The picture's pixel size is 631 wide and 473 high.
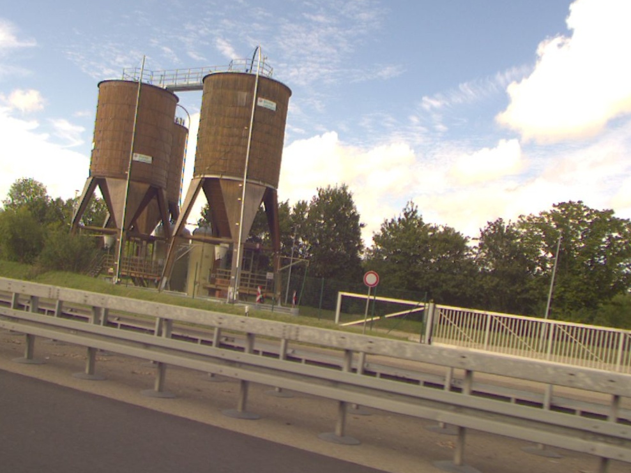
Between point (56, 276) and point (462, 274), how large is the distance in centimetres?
3061

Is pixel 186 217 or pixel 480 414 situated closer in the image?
pixel 480 414

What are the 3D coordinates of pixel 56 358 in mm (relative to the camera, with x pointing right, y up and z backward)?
(-4453, -2003, -10355)

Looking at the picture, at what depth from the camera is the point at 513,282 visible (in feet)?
163

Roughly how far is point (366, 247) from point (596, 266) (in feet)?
64.0

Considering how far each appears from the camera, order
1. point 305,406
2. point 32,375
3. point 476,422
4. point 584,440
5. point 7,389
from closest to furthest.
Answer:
point 584,440, point 476,422, point 7,389, point 32,375, point 305,406

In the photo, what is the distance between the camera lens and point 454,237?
51.3m

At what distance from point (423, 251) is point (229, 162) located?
18.1 m

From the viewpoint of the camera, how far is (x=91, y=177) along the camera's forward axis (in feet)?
159

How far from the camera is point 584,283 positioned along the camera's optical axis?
45780 mm

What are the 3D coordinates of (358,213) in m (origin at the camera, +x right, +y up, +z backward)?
(3.91, 2.00, -60.01)

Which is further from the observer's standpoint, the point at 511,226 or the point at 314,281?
the point at 314,281

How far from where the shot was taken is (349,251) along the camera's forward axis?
57.5 m

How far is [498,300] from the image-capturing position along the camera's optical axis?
49697 millimetres

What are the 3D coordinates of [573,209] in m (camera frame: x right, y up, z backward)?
(18.62, 1.82, -48.00)

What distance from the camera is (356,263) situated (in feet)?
190

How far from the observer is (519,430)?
5996 mm

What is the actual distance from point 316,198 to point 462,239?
1527 cm

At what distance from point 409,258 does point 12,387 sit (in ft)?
154

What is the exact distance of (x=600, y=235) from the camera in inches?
1804

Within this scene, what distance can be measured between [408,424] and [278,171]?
36998 millimetres

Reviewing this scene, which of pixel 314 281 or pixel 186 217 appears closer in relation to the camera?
pixel 186 217

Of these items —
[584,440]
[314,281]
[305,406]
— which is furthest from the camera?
[314,281]
